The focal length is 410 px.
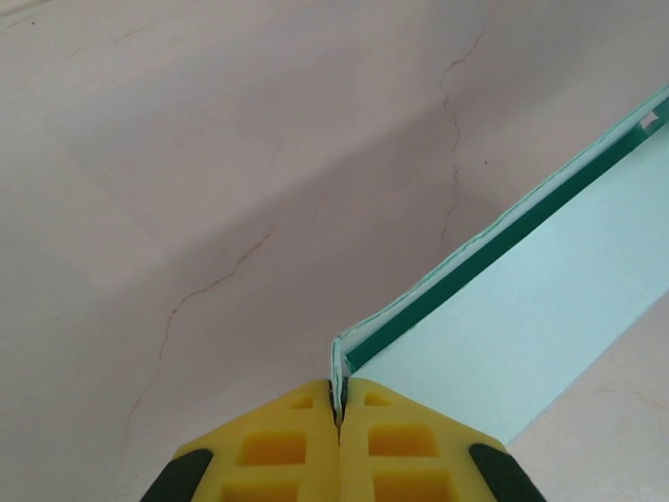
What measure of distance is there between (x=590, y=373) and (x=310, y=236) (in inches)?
6.52

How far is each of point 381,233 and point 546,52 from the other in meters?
0.20

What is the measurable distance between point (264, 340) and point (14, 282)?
148mm

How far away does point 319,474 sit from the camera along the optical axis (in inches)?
2.25

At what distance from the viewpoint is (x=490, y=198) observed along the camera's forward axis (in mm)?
253

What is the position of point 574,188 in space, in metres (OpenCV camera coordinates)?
(0.077, -0.020, 0.131)

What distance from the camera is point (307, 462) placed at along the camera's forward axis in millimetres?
61

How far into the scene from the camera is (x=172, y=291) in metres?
0.23

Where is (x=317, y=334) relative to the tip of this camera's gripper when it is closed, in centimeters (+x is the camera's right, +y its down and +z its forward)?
(-1.1, 1.0, 12.5)

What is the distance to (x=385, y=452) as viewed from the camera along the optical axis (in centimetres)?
7.2

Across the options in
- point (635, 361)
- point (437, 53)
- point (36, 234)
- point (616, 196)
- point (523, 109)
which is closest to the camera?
point (616, 196)

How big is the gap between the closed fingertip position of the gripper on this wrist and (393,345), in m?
0.02

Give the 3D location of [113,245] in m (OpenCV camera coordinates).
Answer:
(-0.130, -0.003, 0.240)

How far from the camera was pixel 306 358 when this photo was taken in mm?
213

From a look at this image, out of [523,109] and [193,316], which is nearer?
[193,316]

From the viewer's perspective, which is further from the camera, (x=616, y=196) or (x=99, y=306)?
(x=99, y=306)

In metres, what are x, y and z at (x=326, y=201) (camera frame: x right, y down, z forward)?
(-0.005, -0.030, 0.252)

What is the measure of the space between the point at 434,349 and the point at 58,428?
195 millimetres

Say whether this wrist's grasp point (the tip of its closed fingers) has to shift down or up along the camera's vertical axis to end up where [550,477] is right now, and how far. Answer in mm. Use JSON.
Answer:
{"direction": "down", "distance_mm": 71}

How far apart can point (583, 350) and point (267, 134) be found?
22.4 centimetres

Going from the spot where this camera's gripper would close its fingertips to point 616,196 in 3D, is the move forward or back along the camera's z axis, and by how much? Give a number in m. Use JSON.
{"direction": "forward", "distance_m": 0.036}

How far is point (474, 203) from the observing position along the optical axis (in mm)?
251

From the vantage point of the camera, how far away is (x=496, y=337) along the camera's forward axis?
111 mm

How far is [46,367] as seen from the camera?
0.21 meters

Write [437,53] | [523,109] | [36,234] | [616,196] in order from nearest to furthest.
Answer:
[616,196]
[36,234]
[523,109]
[437,53]

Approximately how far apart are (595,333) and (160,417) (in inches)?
7.52

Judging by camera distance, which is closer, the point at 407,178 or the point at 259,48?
the point at 407,178
